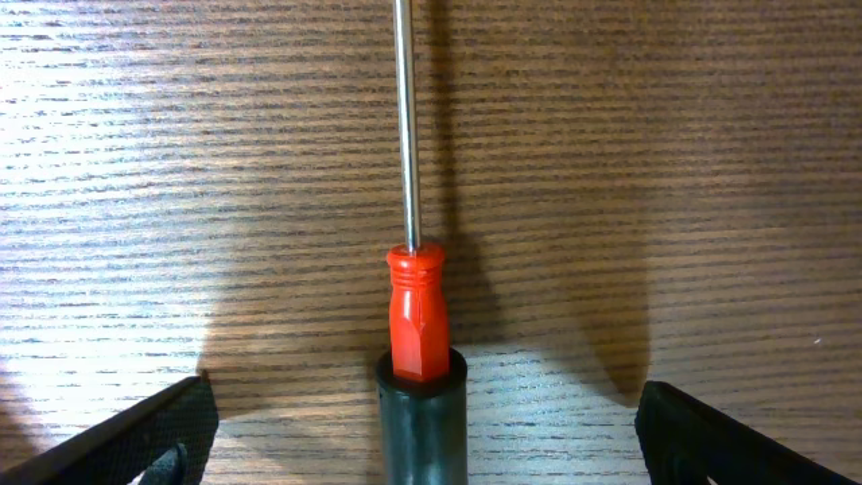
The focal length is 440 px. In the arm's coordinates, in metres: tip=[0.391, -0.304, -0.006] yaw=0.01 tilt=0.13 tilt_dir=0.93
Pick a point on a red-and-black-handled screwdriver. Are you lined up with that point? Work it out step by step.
Red-and-black-handled screwdriver: pixel (423, 368)
Going straight down, the gripper lands at: (426, 401)
Offset right in the image: about -0.002 m
Offset up in the image: about 0.016 m
Image right, in the arm's axes = (cos(yaw), sin(yaw)) = (cos(0.01), sin(0.01)) = (1.000, 0.010)
Image up, in the arm's axes = (-sin(yaw), cos(yaw)) = (-0.010, 1.000)
Move = offset right * image right + offset up * image up = -0.002 * (1.000, 0.010) + 0.016 * (-0.010, 1.000) = (-0.002, 0.016) m
Target = tip + move = (0.391, -0.304) + (-0.002, 0.016) = (0.389, -0.288) m
Length of the move = sqrt((-0.002)^2 + 0.016^2) = 0.016 m
Lined up (within 0.02 m)? 0.016 < 0.02, so yes
